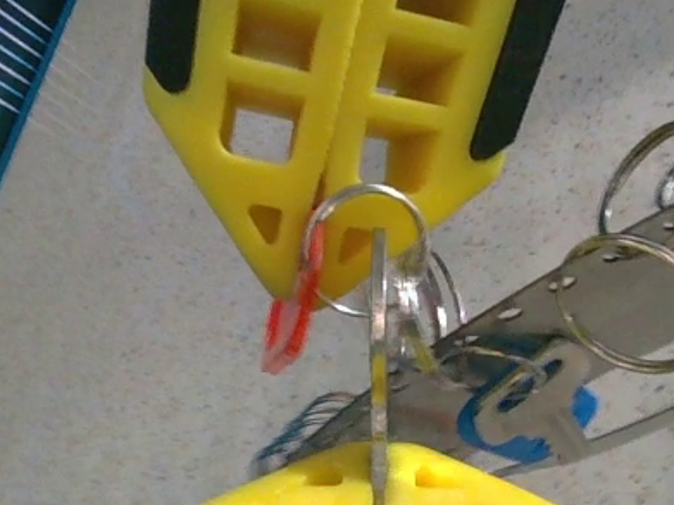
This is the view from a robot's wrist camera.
> Is the spot at (550, 162) nearer to the camera than the spot at (295, 247), or the other way round?
[A] the spot at (550, 162)
[B] the spot at (295, 247)
[B] the spot at (295, 247)
> Camera distance of the spot at (455, 252)?
[A] 8.7 inches
[B] 14.0 inches
[B] 14.0 inches
> I'd like the distance from the camera to the spot at (23, 364).
[A] 33.9 inches
[B] 55.7 inches
[C] 20.7 inches
[C] 20.7 inches
> Is it the case that the spot at (68, 386) is closer to the camera than the spot at (576, 74)?
[A] Yes
[B] No
[B] No
> how far away is the spot at (455, 252) from the spot at (295, 247)
[A] 6.7 inches
[B] 25.2 inches
[C] 16.2 inches
[D] 10.4 inches
[D] 10.4 inches
> The spot at (573, 61): less than 10 inches from camera?
[A] No
[B] Yes
[A] No
> How far is the spot at (576, 74) from the spot at (550, 162)?
[A] 3.5 inches
[B] 1.3 inches
[C] 0.8 inches
[D] 2.2 inches
[D] 2.2 inches
